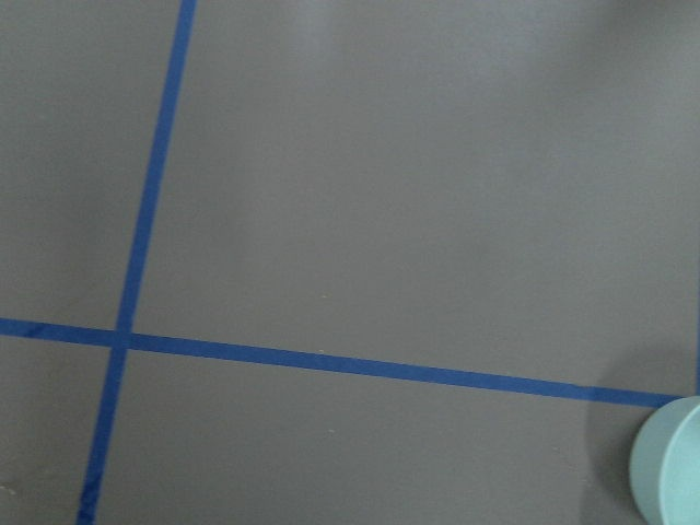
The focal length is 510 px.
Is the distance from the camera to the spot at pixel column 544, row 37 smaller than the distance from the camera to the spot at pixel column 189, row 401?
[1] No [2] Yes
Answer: [1]
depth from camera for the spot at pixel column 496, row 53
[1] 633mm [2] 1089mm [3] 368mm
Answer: [3]
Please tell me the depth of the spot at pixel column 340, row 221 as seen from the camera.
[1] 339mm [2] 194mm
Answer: [1]
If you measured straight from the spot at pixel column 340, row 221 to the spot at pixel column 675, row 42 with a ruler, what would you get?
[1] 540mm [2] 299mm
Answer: [2]
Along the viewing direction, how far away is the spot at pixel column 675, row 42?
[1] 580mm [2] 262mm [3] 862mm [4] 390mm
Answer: [4]
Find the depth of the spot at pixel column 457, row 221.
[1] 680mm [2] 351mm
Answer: [2]
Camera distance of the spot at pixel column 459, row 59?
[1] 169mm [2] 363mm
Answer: [2]
